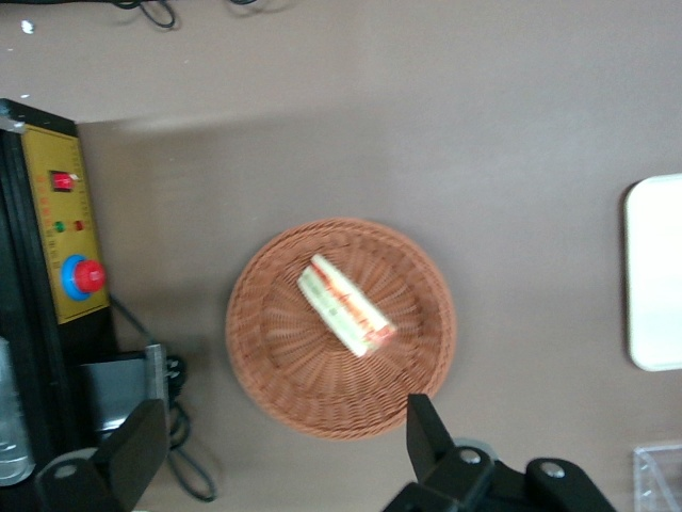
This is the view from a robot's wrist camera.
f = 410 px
Pixel (567, 54) is how far from the camera? I need it in millimetres. Tell me briefly.
Around 534 millimetres.
Pixel (489, 49) is how far from the camera? I need it in millimetres. Tell me briefly.
Around 536 millimetres.
Pixel (243, 26) is how far from the camera? I need it in millimetres. Tell me briefly.
Around 542 millimetres.
Pixel (646, 341) is how far from the camera? I need it in millimetres. Tell me briefly.
Around 567 millimetres.
Pixel (256, 377) is how far from the camera? I need it in millimetres. Tell me briefly.
Around 545 millimetres.
Pixel (433, 481) is how far from the camera? I need it in millimetres. Tell me briefly.
Around 96 millimetres.
Tell me the distance from the camera to pixel (30, 275). I need it in millimetres. Tell me briefly.
Approximately 417 millimetres.
Please give distance of pixel (567, 54) from pixel (646, 341). I need it in millimetres. Tell me briefly.
They're about 401 millimetres apart.
